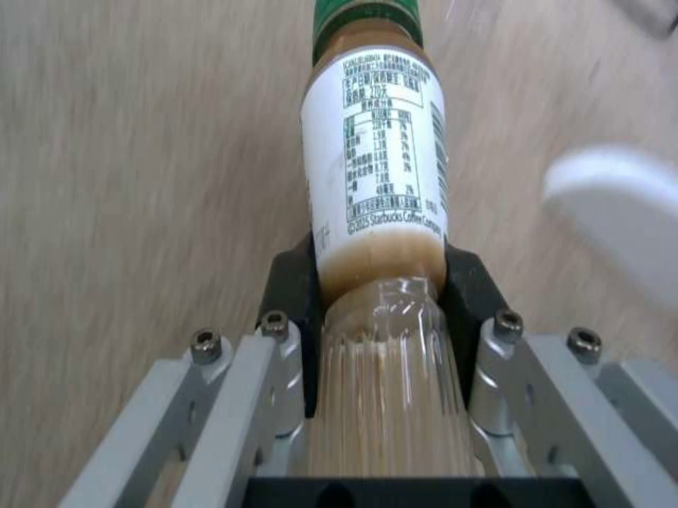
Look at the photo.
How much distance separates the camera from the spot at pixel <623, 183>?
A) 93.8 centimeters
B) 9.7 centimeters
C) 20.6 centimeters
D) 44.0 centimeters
C)
